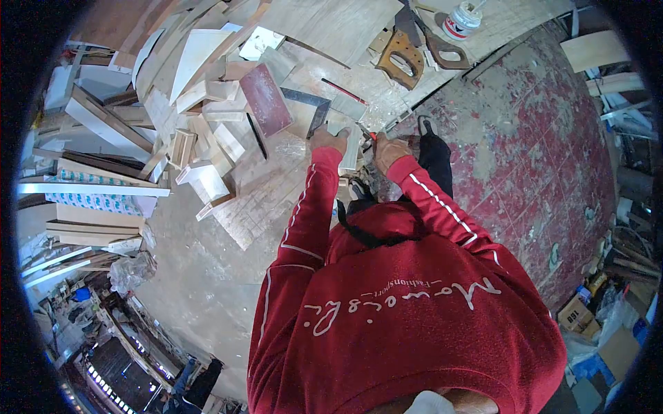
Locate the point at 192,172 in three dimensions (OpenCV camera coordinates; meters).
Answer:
(-0.498, -0.139, 0.566)

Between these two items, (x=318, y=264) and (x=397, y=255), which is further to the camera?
(x=318, y=264)

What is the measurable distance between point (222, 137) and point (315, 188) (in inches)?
14.91

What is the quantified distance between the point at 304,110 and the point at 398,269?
435 millimetres

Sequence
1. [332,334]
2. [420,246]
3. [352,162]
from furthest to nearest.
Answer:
[352,162]
[420,246]
[332,334]

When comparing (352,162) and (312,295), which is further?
(352,162)

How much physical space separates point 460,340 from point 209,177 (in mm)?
709

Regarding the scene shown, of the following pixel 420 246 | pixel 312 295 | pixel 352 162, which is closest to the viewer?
pixel 312 295

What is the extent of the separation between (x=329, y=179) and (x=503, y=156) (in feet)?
4.071

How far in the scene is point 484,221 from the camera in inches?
45.01

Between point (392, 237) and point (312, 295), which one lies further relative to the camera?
point (392, 237)

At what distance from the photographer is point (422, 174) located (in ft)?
1.281

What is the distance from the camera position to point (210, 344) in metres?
2.045

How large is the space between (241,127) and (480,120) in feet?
4.011

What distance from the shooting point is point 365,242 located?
0.397 metres

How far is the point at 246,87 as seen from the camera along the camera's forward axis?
0.449m

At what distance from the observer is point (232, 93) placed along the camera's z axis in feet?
1.607

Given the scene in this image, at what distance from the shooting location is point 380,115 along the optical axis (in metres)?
0.493

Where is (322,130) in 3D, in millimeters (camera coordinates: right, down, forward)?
(-44, -177, 424)

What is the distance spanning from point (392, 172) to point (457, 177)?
0.912 meters

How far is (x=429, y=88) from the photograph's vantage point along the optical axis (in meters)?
0.453

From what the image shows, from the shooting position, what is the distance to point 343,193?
49.85 inches

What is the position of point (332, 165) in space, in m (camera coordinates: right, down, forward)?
(-0.020, -0.096, 0.409)
